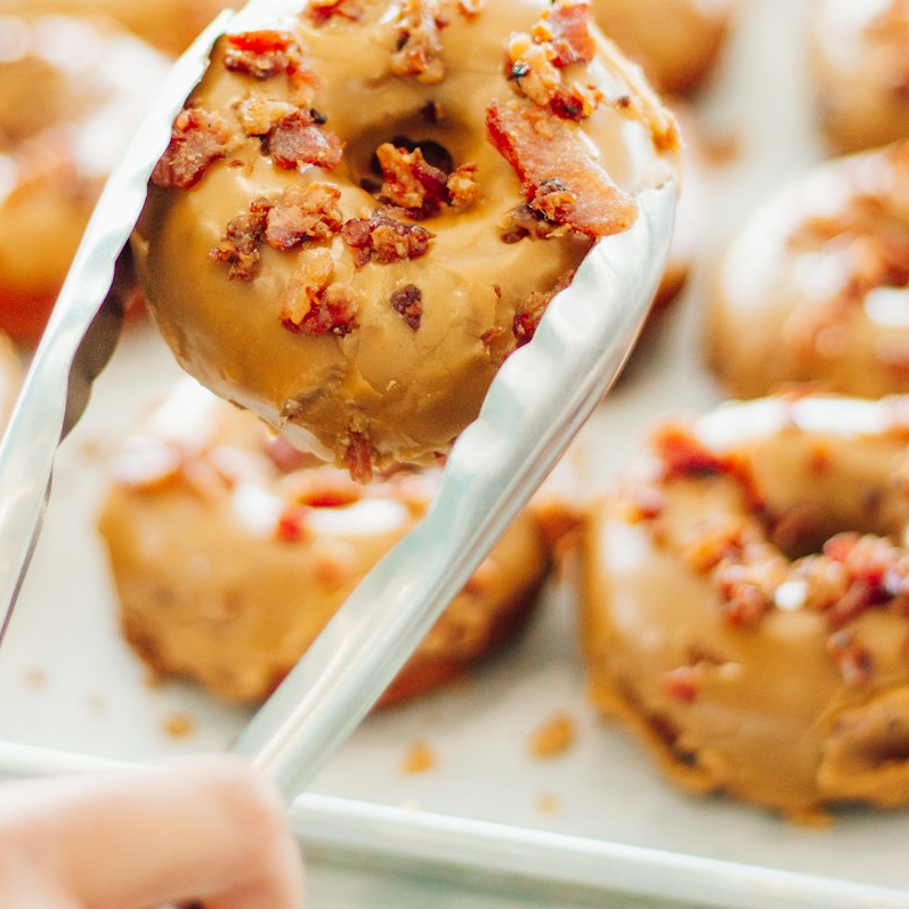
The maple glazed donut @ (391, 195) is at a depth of 15.4 inches.
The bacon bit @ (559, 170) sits 14.9 inches from the camera.
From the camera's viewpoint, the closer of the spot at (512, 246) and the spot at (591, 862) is the spot at (512, 246).
